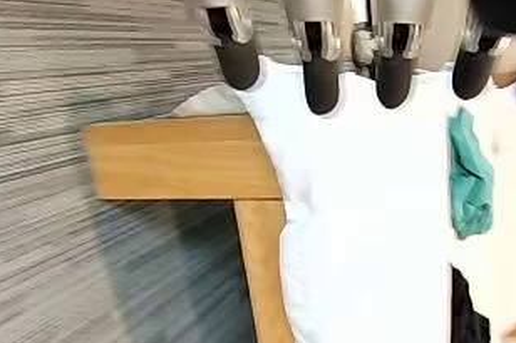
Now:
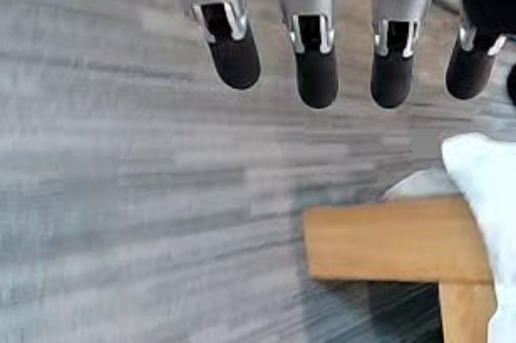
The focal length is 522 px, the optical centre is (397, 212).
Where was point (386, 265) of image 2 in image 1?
[183, 184]
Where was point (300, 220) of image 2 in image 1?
[80, 137]
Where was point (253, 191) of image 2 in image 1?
[13, 107]
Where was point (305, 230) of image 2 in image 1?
[88, 148]
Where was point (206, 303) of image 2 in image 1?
out of view
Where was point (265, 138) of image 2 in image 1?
[21, 43]
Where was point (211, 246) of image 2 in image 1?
out of view
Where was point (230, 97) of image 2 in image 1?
out of view
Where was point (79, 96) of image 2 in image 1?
out of view
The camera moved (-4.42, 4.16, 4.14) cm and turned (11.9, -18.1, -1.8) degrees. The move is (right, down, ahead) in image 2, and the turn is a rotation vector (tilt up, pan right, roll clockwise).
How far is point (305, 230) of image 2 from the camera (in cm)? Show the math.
Same point in image 1: (88, 148)
Lens distortion: small
Corrected for the turn = (88, 148) rotated by (-11.9, 18.1, 1.8) degrees = (283, 253)
Parallax in y = 253 - 230 = 23 px
Pixels from centre = 253 - 212 = 41 px
Depth = (focal length * move down - pixels from centre * move ahead) / parallax = (522 * 4.16 - 41 * 4.14) / 23 = (2171.52 - 169.74) / 23 = 2001.78 / 23 = 87.0 cm
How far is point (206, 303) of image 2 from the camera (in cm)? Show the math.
Same point in image 1: out of view, so can't triangulate
Estimated depth: about 71.8 cm
